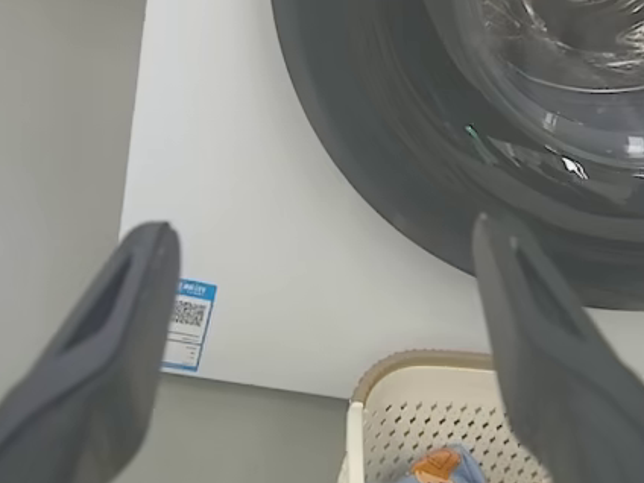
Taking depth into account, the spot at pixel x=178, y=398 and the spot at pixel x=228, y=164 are 236 millimeters apart.
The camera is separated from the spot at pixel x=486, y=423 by 595 millimeters.
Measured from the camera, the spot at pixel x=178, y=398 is 625 millimeters away.
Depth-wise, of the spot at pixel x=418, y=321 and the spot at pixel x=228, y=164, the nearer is the spot at pixel x=228, y=164.
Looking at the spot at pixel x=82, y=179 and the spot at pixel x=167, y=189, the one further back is the spot at pixel x=82, y=179.
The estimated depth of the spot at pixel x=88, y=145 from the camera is 809 millimeters.
